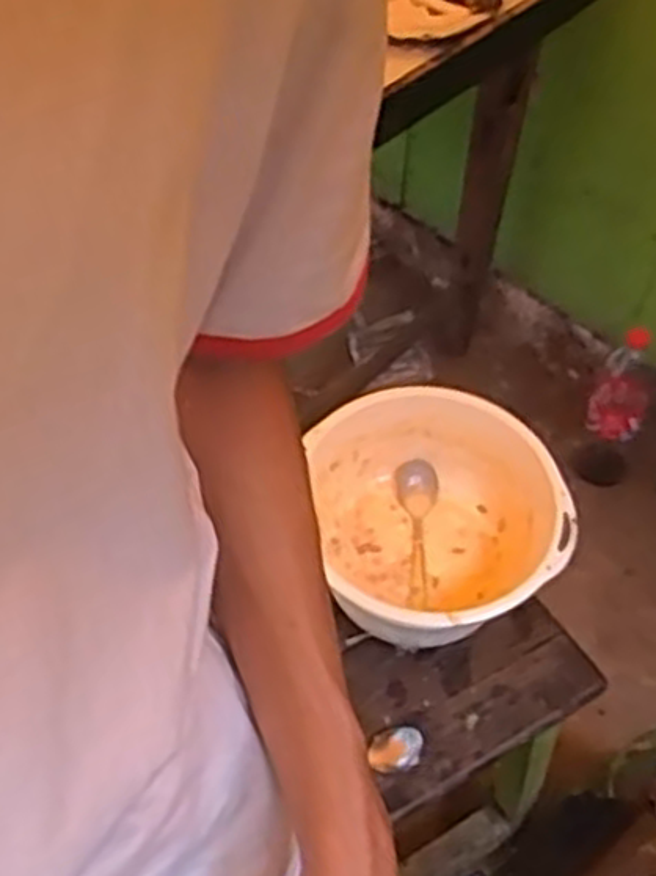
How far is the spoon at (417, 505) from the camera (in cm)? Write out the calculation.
Edge pixels: (409, 460), (425, 608)
Real span across the line of sight ≈ 15.0 cm
Apparent span = √((425 - 409)² + (608 - 460)²) = 149 px
Focal length ≈ 1020 px
Depth = focal length · real span / apparent span = 1020 · 15.0 / 149 = 102.7 cm
